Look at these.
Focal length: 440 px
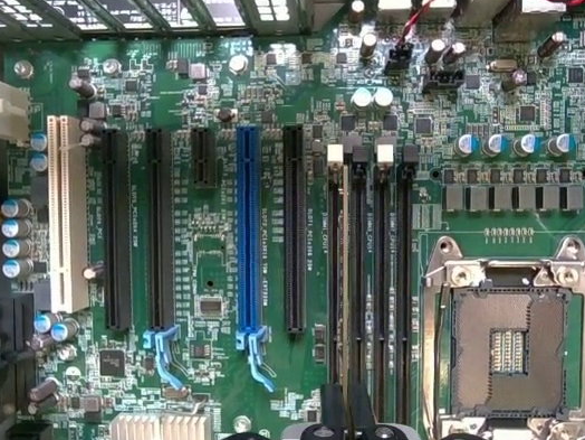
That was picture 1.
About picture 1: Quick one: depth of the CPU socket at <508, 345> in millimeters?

Approximately 191 mm

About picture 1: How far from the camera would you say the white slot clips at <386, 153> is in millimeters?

Approximately 178 mm

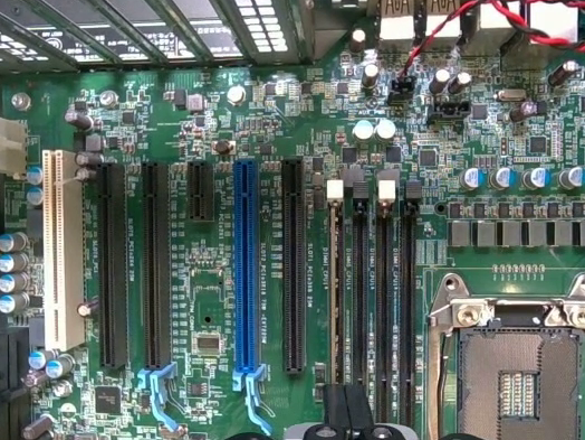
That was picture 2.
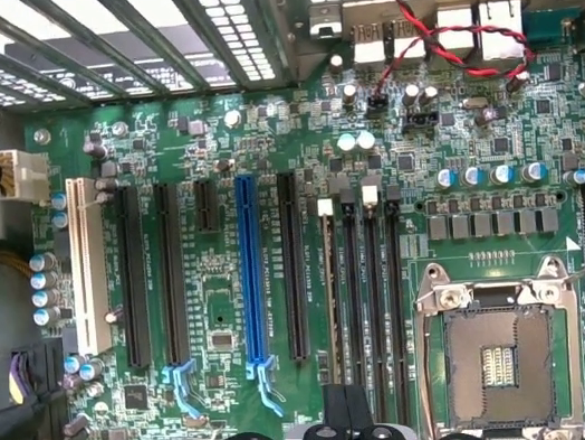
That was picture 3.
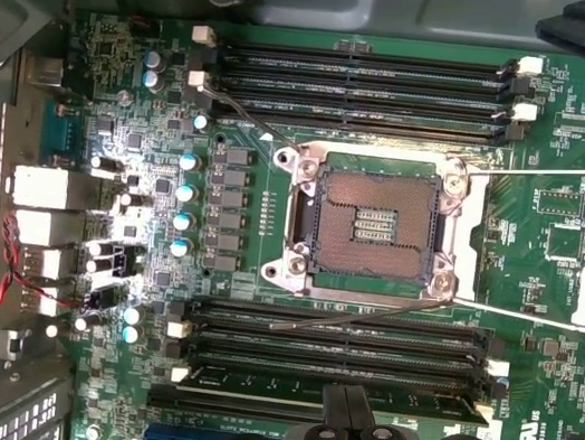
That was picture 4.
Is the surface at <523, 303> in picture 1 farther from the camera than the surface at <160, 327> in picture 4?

No

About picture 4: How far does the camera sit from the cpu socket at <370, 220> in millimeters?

Approximately 213 mm

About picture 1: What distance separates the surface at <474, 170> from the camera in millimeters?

Approximately 193 mm

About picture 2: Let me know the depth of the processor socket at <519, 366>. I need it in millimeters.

Approximately 180 mm

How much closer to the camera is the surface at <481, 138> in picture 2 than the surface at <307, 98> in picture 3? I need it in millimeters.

34 mm

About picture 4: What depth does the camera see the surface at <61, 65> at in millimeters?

Approximately 201 mm

